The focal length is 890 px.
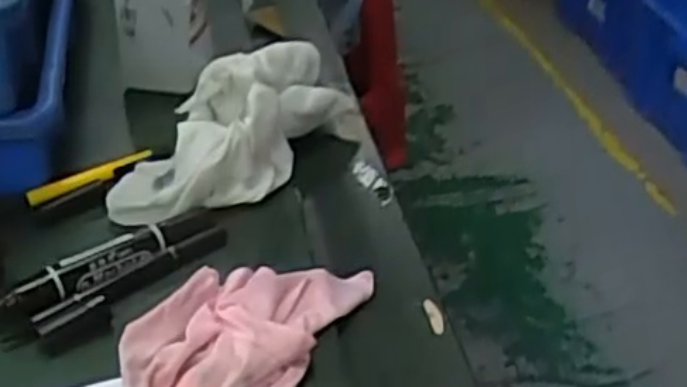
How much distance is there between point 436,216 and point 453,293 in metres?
0.176

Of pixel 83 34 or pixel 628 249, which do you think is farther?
pixel 628 249

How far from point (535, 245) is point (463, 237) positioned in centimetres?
12.8

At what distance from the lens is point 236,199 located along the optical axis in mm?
498

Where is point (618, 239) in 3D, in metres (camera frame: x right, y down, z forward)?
(0.481, 0.085, 1.647)

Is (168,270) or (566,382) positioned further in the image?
(566,382)

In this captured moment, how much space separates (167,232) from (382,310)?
120 millimetres

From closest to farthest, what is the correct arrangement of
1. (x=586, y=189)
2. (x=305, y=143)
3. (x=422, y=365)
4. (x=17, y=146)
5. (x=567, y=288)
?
1. (x=422, y=365)
2. (x=17, y=146)
3. (x=305, y=143)
4. (x=567, y=288)
5. (x=586, y=189)

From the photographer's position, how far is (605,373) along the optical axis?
54.60 inches

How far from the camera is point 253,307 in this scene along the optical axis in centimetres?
40.7

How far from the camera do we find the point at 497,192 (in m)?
1.702

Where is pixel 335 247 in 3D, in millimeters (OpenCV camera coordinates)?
(-5, 30, 482)

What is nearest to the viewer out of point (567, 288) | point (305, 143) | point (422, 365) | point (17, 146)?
point (422, 365)

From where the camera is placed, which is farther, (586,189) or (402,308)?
(586,189)

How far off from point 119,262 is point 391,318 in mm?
141

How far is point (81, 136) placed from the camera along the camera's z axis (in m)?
0.510

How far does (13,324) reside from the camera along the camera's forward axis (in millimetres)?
407

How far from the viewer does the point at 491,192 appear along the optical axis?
169.8 centimetres

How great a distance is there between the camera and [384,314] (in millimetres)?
451

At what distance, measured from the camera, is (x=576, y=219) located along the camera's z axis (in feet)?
5.518

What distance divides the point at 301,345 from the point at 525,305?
45.22 inches

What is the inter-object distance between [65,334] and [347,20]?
4.165 feet

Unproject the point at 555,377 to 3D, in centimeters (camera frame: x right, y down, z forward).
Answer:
(31.7, 28.0, 137.7)
